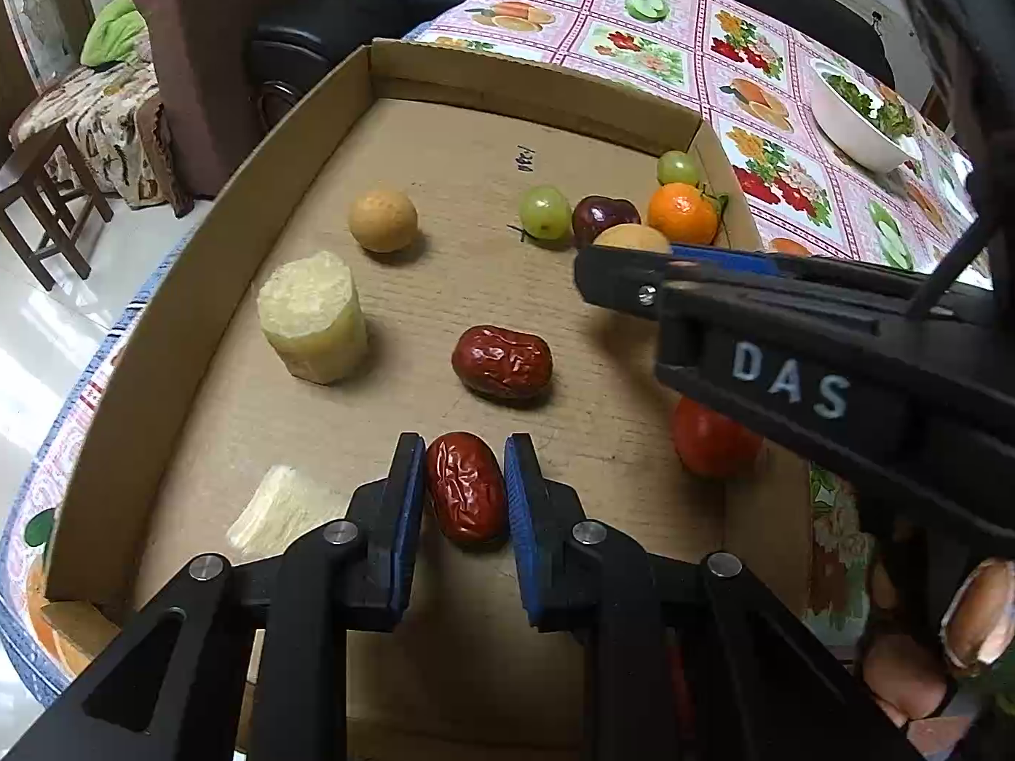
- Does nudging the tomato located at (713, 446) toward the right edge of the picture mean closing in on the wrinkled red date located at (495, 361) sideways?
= no
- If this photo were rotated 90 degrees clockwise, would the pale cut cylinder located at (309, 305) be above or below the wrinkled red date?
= above
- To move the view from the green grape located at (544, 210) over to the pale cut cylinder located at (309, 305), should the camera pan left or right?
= left
